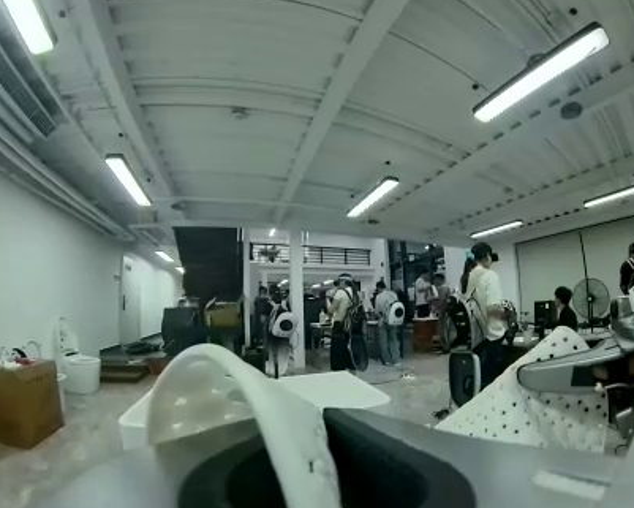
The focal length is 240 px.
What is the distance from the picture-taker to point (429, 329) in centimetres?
539.2

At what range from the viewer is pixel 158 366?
3532mm

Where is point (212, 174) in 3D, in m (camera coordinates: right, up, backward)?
(-1.496, 1.174, -3.308)

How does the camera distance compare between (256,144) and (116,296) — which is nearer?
(256,144)

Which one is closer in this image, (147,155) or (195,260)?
(147,155)

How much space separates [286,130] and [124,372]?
4.40m

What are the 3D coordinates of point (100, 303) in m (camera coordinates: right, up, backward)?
(-4.198, -0.783, -3.635)

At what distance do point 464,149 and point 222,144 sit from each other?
2.97 metres

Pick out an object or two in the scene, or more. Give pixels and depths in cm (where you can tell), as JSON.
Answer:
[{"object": "mat", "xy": [296, 464]}, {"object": "bathtub", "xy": [358, 388], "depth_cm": 144.6}]

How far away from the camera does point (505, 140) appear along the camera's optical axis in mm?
2386

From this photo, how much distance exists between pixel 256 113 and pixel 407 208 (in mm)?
3348

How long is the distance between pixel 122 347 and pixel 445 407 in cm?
610.1

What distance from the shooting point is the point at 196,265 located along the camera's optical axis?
5190 millimetres

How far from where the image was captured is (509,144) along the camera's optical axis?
2.45m

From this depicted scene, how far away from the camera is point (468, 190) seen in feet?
12.21

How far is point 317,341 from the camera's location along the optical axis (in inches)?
184.56

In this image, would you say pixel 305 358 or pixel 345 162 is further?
pixel 305 358

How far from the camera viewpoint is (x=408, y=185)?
148.91 inches
